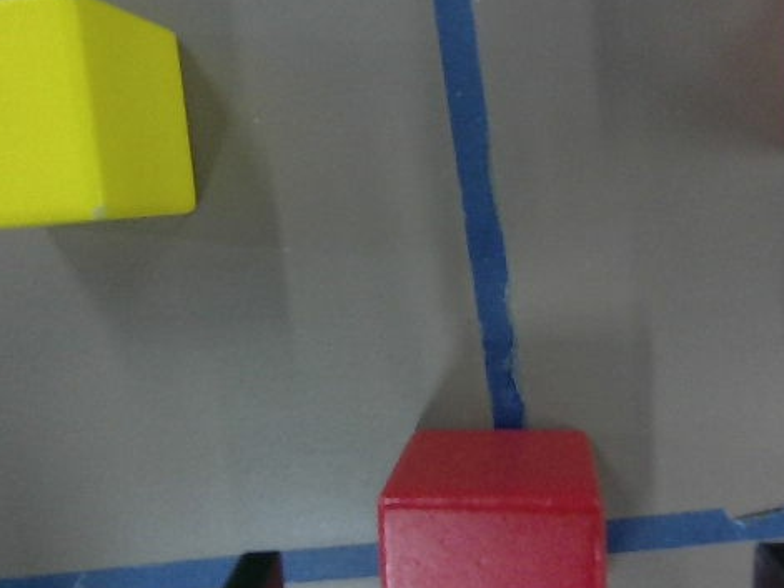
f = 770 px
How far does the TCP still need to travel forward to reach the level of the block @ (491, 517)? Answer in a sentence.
The approach-axis offset between the TCP and the block @ (491, 517) is 0.3 inches.

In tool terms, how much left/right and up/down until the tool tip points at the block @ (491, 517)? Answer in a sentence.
The gripper is lined up with the block @ (491, 517) once it moves 0.2 inches to the left and 0.3 inches up.

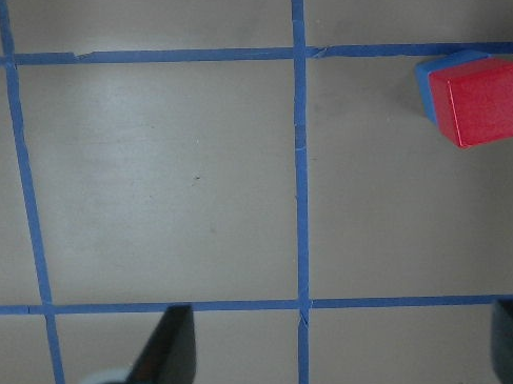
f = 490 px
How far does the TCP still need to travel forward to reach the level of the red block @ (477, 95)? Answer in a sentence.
The approach-axis offset between the TCP and the red block @ (477, 95) is 7.0 inches.

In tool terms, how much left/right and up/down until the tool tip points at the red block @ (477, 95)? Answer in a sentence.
The gripper is lined up with the red block @ (477, 95) once it moves 4.1 inches to the right and 2.7 inches up.

